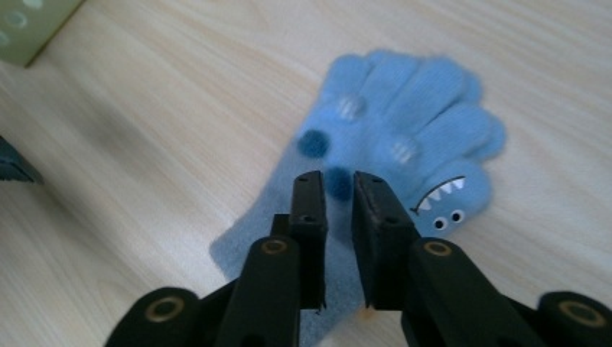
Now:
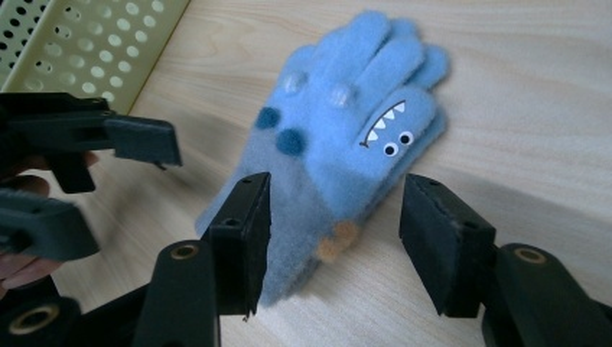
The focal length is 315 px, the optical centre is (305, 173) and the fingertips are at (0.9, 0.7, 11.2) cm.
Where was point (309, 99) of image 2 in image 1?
[367, 136]
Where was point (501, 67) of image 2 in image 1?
[546, 159]
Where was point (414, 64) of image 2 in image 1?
[480, 141]
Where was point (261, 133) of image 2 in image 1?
[307, 161]
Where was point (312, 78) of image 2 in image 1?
[372, 111]
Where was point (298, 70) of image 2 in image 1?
[353, 91]
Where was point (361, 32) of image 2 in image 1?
[437, 83]
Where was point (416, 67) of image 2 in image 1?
[480, 144]
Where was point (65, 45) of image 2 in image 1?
out of view
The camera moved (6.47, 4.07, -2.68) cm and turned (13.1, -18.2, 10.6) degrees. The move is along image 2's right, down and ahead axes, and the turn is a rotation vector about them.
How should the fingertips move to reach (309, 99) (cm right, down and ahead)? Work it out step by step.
Same point in image 1: (367, 136)
Lens distortion: small
Without the rotation = (367, 136) rotated by (-13.1, 18.2, -10.6) degrees = (479, 186)
Parallax in x = 479 - 309 = 170 px
Pixels from centre = 479 - 305 = 174 px
Depth = (focal length * move right - pixels from centre * move ahead) / parallax = (315 * 6.47 - 174 * (-2.68)) / 170 = (2038.05 - (-466.32)) / 170 = 2504.37 / 170 = 14.7 cm
Right of the camera = (x - centre x) * depth / focal length = (309 - 305) * 14.7 / 315 = 0.2 cm
Down from the camera = (y - centre y) * depth / focal length = (99 - 173) * 14.7 / 315 = -3.5 cm
Offset = (right, down, depth) - fingertips = (0.2, -3.5, 14.7) - (0.9, 0.7, 11.2) = (-0.7, -4.2, 3.5) cm
If I closed now, would that point be between the fingertips? no
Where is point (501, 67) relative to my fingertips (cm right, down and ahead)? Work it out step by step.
Same point in image 1: (546, 159)
Lens distortion: small
Without the rotation = (546, 159) rotated by (-13.1, 18.2, -10.6) degrees = (761, 167)
Parallax in x = 761 - 501 = 260 px
Pixels from centre = 761 - 305 = 456 px
Depth = (focal length * move right - pixels from centre * move ahead) / parallax = (315 * 6.47 - 456 * (-2.68)) / 260 = (2038.05 - (-1222.08)) / 260 = 3260.13 / 260 = 12.5 cm
Right of the camera ≈ 7.9 cm
Down from the camera ≈ -4.3 cm
Offset = (right, down, depth) - fingertips = (7.9, -4.3, 12.5) - (0.9, 0.7, 11.2) = (7.0, -5.0, 1.3) cm
If I closed now, would that point be between the fingertips? no
